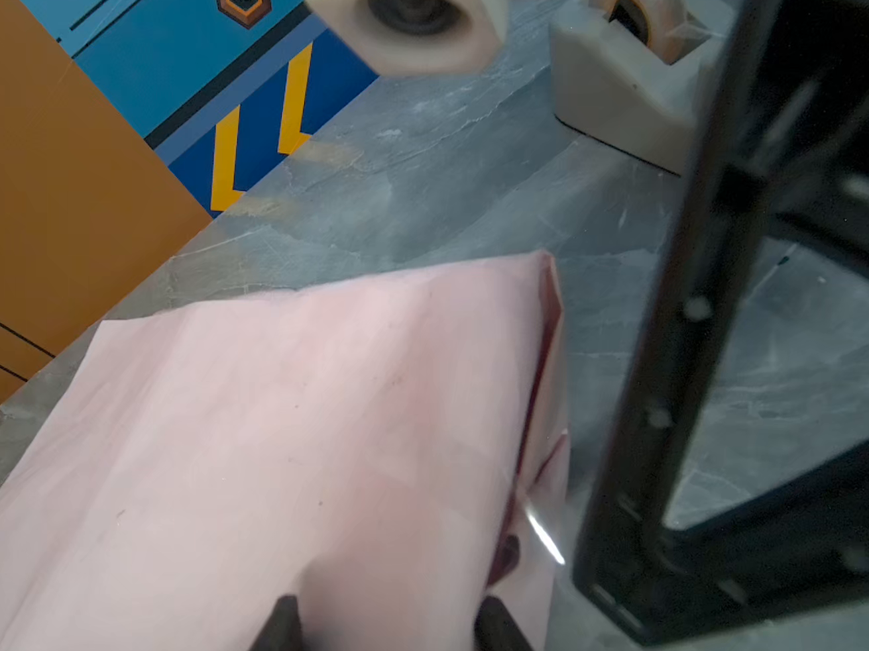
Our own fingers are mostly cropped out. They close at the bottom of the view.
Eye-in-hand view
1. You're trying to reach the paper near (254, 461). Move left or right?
Left.
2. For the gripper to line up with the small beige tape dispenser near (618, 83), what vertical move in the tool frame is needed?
Up: 10.6 cm.
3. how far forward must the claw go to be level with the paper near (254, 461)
3.8 cm.
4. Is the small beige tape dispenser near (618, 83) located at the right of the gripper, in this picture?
Yes.
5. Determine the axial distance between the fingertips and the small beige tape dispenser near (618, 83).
18.0 cm.
